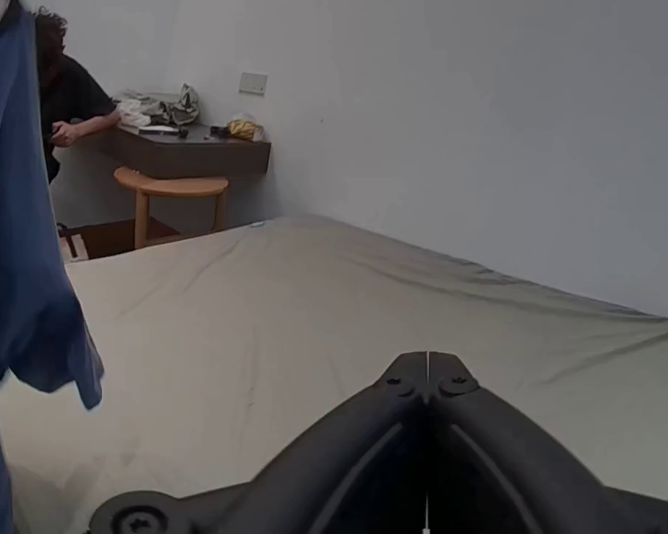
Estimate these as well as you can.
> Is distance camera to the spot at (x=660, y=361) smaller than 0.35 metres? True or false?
false
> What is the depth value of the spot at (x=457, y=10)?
roughly 1.2 metres
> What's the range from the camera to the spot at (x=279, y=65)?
roughly 1.7 metres
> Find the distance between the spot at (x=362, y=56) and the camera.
roughly 1.5 metres
